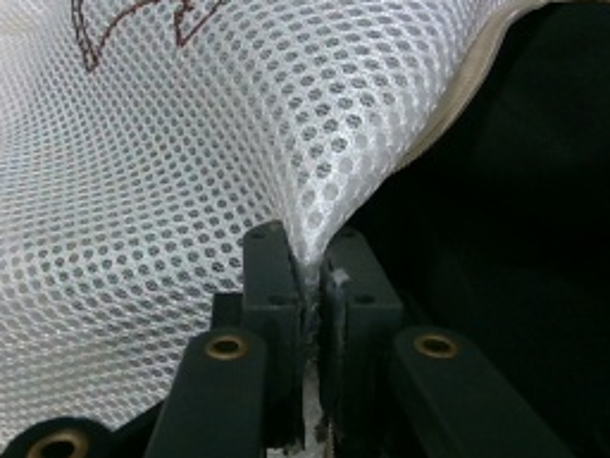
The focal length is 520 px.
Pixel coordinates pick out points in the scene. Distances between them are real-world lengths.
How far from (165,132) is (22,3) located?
0.18 m

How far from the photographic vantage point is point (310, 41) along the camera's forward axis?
0.390 ft

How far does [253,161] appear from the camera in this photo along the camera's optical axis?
123 millimetres

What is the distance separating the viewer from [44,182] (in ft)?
0.57

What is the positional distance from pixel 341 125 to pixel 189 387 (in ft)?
0.20

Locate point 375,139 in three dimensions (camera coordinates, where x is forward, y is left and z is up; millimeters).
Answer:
(103, -13, 17)

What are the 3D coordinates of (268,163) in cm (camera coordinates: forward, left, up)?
(11.6, 0.9, 1.5)

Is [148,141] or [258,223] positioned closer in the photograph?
[258,223]

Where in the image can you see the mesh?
[48, 180]

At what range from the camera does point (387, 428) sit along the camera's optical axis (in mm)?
77

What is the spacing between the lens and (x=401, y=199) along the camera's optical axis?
215mm

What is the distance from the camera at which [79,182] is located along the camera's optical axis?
0.17 meters

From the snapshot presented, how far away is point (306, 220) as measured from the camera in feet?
0.32

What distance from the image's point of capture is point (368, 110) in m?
0.10

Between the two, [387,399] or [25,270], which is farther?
[25,270]

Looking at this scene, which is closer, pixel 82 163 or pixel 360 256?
pixel 360 256

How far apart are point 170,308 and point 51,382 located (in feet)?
0.17

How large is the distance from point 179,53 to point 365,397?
0.413 feet
